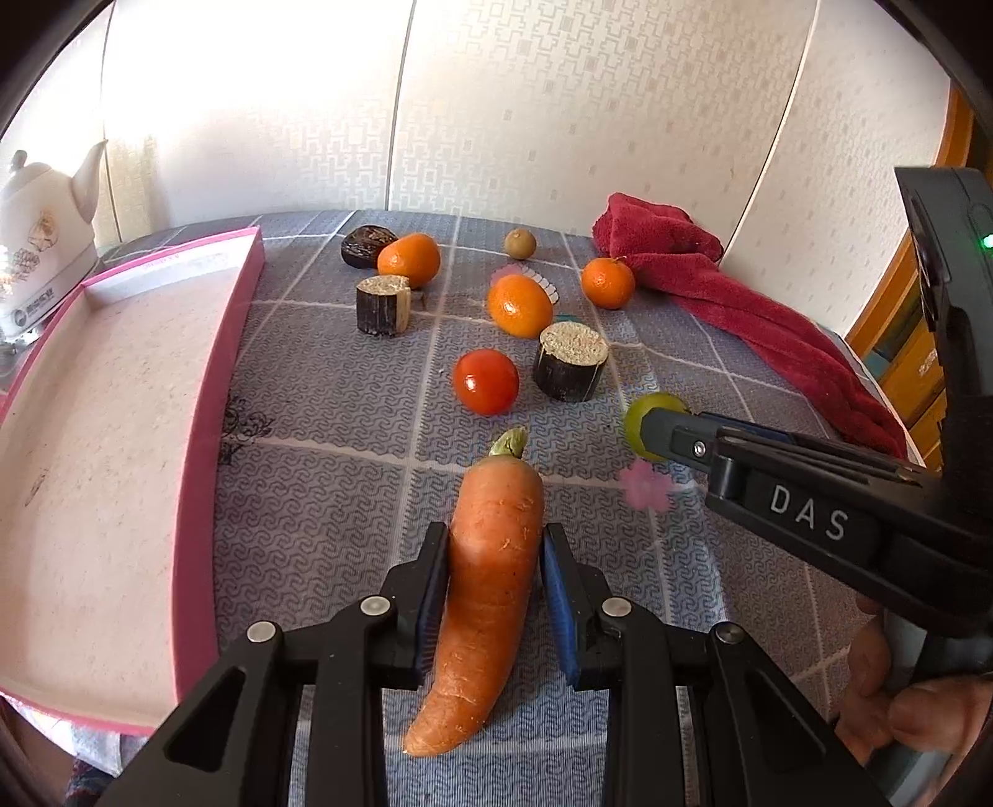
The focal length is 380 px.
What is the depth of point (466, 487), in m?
0.12
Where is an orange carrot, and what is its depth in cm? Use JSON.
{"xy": [494, 533], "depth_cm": 10.2}
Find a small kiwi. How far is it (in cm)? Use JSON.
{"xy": [519, 244], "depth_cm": 27.0}
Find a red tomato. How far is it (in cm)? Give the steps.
Position in the image: (484, 377)
Edge pixels: (452, 382), (518, 382)
Size in the image = 518 − 452 = 66 px
Physical size ≈ 2.8 cm
Depth = focal length × physical size ÷ size in the image = 380 × 2.8 ÷ 66 = 16.1 cm
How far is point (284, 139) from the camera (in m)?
0.24
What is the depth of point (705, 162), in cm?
27.9
